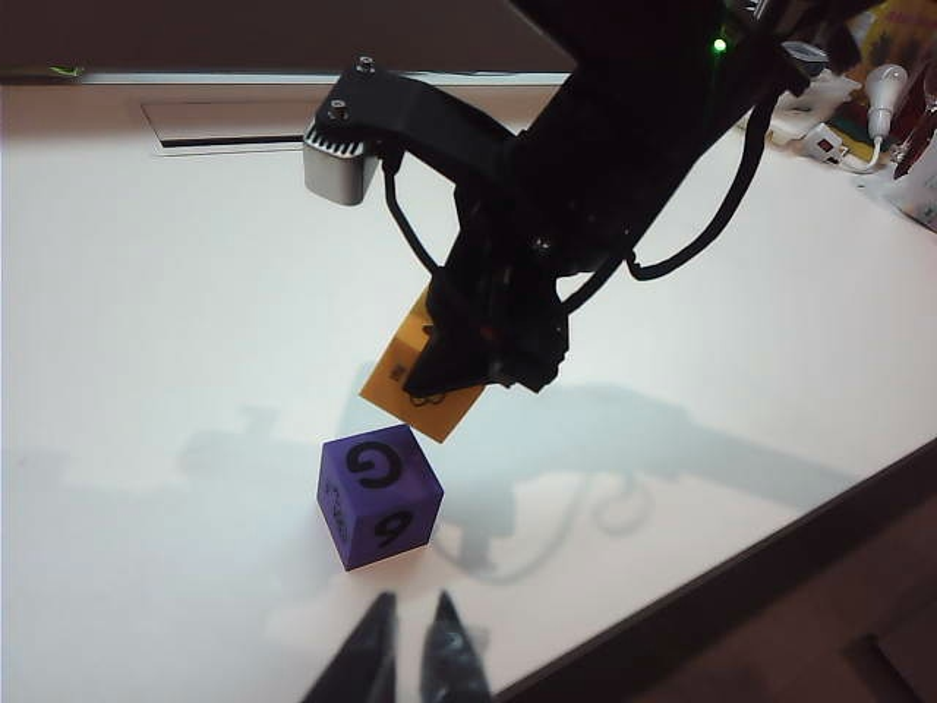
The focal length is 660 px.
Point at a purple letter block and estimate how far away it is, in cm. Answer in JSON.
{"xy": [378, 486], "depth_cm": 34.3}
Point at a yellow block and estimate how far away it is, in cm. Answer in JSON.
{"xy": [434, 416], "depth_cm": 33.5}
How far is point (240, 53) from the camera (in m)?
0.726
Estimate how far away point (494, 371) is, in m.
0.285
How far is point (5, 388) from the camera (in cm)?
39.3
